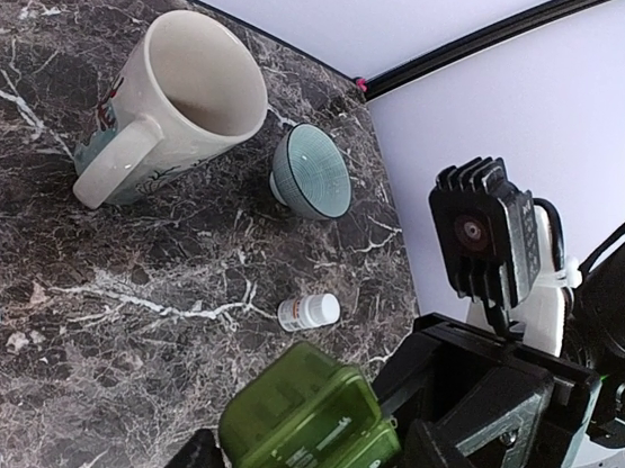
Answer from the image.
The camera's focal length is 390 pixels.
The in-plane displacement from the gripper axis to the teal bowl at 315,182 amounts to 0.5 centimetres right and 3.8 centimetres down.
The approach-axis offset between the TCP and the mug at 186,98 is 21.6 centimetres.
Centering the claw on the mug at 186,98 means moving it 9.2 centimetres left and 7.6 centimetres up.
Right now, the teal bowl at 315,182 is 38.9 centimetres from the gripper tips.
